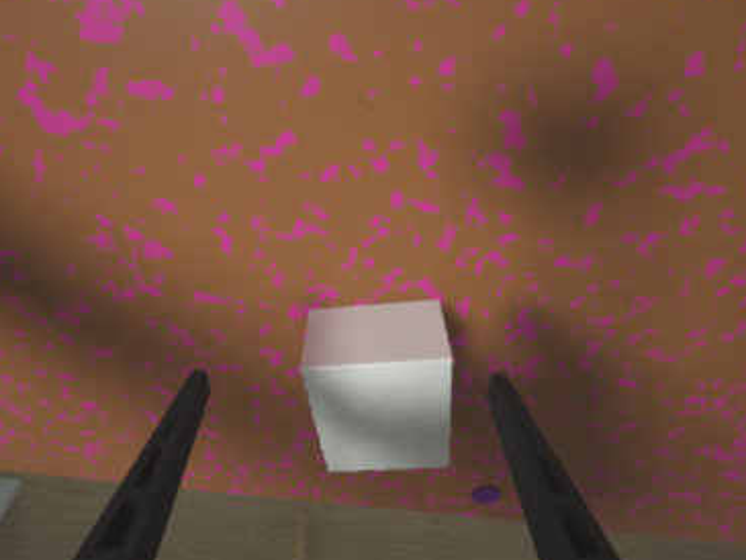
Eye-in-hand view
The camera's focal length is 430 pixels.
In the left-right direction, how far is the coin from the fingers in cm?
Right by 9.8 cm
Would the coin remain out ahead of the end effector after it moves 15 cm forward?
No
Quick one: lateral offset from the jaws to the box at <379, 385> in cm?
Right by 1.3 cm
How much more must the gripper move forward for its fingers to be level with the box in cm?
3.3 cm
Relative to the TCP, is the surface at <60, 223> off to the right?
No
